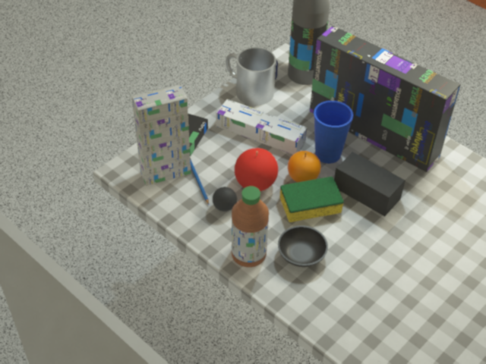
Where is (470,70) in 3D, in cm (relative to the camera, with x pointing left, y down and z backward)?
(-81.5, -40.1, -285.0)

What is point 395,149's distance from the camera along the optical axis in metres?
1.576

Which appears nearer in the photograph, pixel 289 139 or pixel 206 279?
pixel 289 139

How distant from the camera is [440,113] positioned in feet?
4.740

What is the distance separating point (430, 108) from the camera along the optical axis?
4.772ft

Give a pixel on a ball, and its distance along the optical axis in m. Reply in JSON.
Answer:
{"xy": [224, 199], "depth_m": 1.448}

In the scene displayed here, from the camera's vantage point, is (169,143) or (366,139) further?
(366,139)

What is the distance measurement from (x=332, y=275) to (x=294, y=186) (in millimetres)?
194

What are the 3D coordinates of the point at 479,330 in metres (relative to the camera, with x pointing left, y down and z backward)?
(-0.392, 0.246, -1.316)

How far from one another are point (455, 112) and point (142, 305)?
49.85 inches

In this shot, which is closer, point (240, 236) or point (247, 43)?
point (240, 236)

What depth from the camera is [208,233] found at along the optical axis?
1446 millimetres

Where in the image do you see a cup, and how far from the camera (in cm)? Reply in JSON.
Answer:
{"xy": [331, 135], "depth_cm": 150.1}

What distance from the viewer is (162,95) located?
1403mm

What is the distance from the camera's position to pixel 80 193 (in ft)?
7.939

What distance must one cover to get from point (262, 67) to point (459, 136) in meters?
1.141

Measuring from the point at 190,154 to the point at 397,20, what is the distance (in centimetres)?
172.4

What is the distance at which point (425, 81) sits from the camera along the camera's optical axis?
4.759 feet

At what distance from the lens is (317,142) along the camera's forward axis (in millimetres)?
1542
